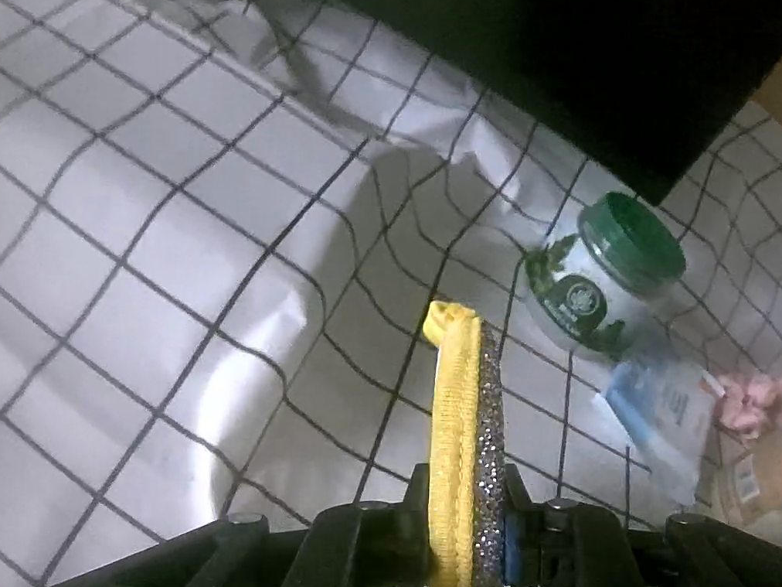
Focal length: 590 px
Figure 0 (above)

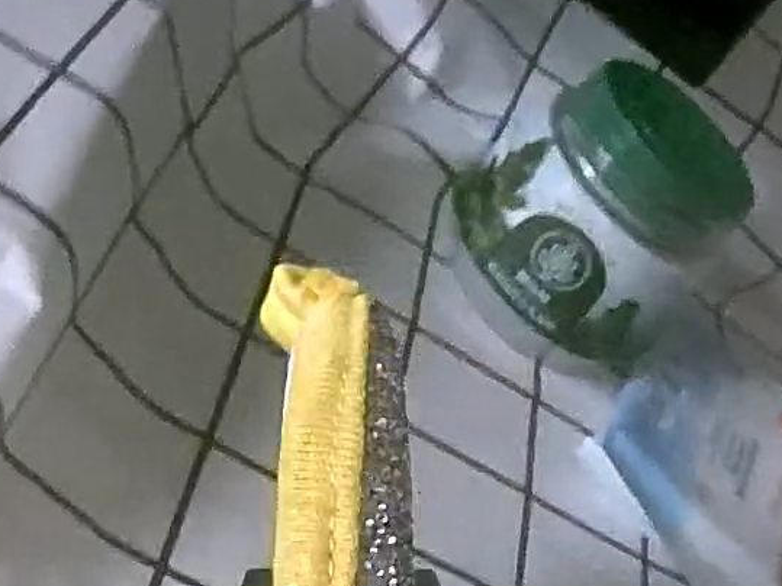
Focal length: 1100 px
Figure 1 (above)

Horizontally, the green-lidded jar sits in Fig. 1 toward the right.
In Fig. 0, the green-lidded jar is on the right.
